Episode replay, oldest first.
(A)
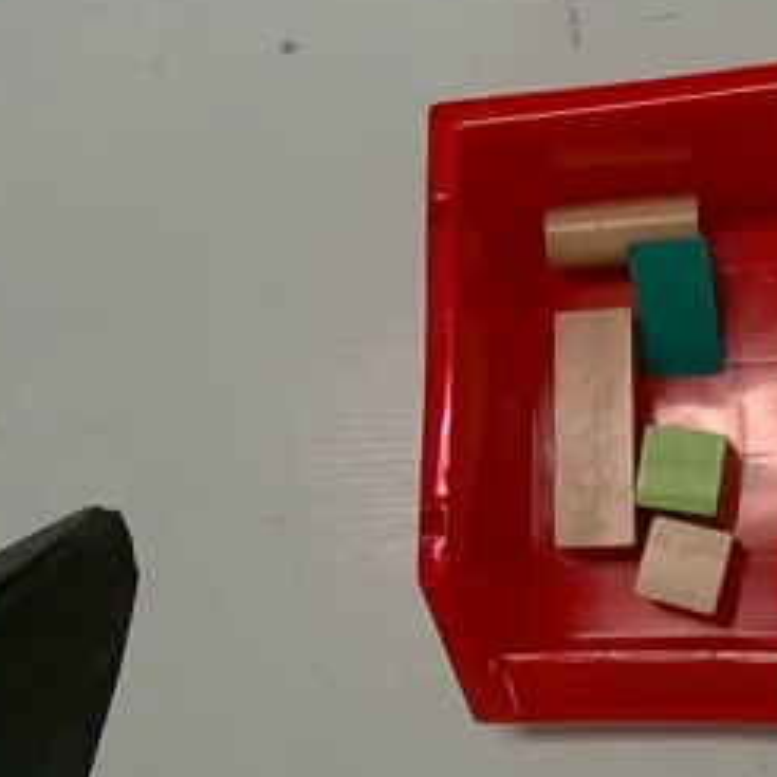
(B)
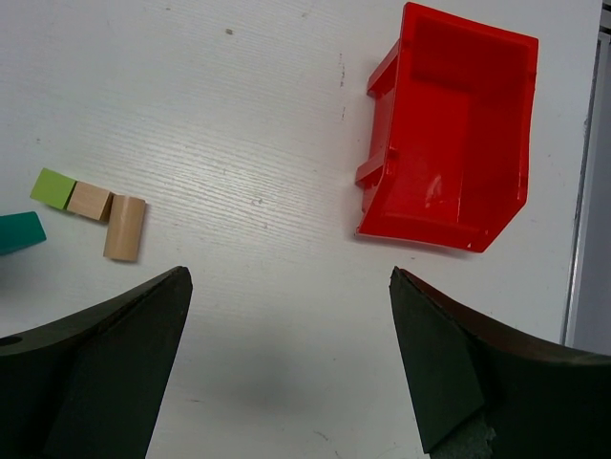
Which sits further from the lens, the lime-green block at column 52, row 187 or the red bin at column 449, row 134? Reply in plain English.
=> Of the red bin at column 449, row 134 and the lime-green block at column 52, row 187, the one with the larger depth is the red bin.
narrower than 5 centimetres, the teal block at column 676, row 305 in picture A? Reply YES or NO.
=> YES.
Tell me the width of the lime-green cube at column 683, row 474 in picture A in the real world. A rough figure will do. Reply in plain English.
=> The span of the lime-green cube at column 683, row 474 in picture A from edge to edge is 3 centimetres.
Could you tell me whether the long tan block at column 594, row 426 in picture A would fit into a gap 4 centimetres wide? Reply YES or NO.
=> YES.
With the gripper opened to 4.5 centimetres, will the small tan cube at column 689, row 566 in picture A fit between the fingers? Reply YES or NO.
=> YES.
